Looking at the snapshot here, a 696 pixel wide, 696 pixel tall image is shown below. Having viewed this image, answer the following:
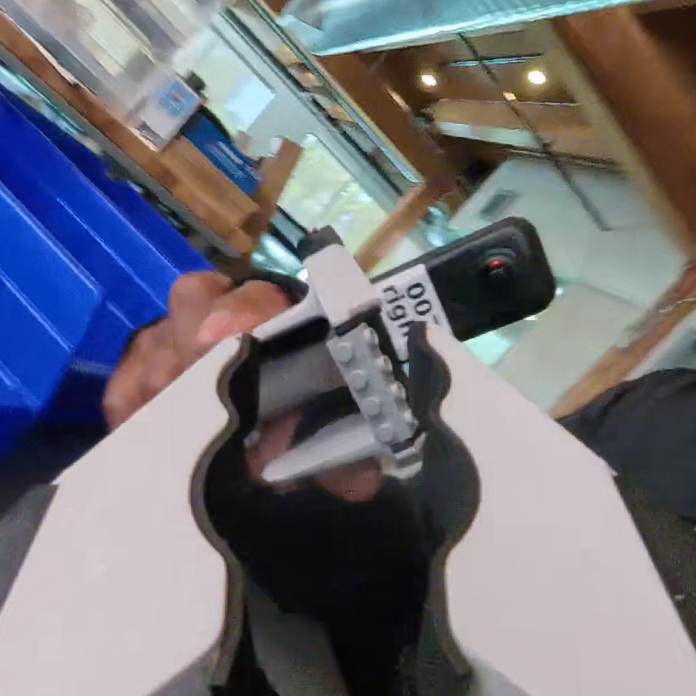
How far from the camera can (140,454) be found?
97 mm

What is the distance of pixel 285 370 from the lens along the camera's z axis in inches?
10.70

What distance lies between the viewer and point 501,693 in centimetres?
6.5

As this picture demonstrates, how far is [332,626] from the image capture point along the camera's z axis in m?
0.44

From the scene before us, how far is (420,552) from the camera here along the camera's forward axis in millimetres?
454

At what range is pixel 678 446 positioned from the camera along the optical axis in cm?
41.3

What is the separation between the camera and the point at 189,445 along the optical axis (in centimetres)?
9.9
